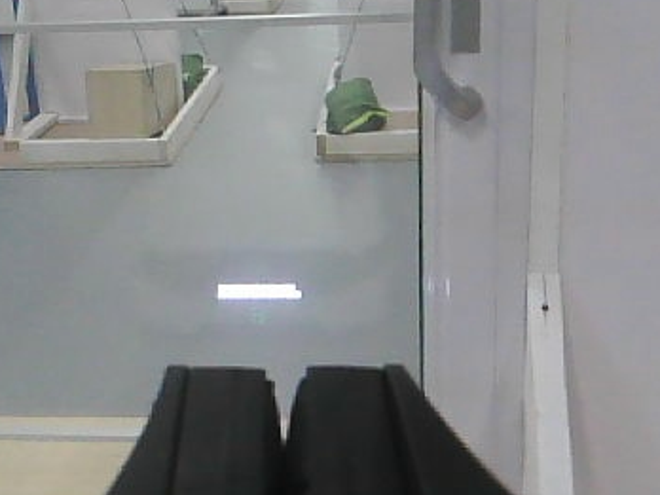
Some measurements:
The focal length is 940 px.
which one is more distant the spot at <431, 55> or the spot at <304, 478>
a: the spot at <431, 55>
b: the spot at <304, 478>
a: the spot at <431, 55>
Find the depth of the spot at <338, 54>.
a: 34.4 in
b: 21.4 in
a: 34.4 in
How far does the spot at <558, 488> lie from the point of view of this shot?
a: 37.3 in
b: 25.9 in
a: 37.3 in
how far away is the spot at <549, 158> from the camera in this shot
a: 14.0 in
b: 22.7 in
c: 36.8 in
c: 36.8 in
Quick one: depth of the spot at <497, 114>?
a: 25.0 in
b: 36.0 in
b: 36.0 in
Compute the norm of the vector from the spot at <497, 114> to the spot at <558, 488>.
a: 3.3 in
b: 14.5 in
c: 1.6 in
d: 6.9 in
b: 14.5 in
